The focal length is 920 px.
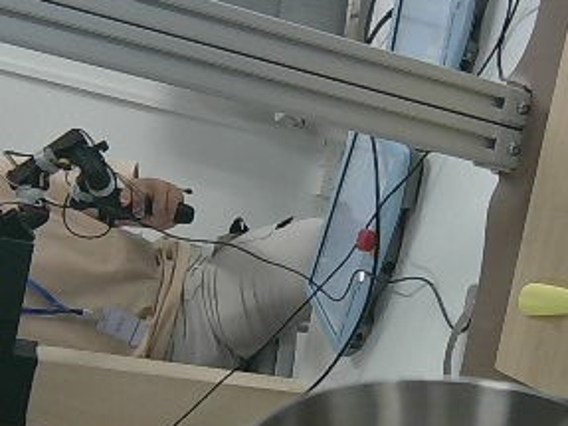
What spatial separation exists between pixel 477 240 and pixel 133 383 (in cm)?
55.7

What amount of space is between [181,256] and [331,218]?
543 millimetres

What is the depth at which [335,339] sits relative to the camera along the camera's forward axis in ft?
4.060

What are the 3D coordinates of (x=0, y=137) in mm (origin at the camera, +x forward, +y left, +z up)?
(2481, 737, 195)

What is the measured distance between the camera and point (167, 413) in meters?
1.299

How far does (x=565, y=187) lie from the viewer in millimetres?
623

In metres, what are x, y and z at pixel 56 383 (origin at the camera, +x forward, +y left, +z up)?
(1.257, 0.306, -0.230)

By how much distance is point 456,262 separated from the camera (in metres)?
1.014

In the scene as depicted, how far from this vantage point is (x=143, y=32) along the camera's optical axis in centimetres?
63.0

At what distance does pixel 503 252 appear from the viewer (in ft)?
2.307

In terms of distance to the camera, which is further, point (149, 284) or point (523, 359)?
point (149, 284)

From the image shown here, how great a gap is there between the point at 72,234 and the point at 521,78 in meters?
1.243

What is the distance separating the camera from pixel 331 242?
4.281ft

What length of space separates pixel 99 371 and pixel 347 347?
0.343m

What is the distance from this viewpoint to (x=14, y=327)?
1.233 metres

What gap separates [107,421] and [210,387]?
148 mm

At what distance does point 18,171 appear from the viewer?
4.184ft

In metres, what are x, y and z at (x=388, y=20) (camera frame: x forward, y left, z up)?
(1.323, -0.150, 0.274)

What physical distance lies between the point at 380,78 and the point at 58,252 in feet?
4.087
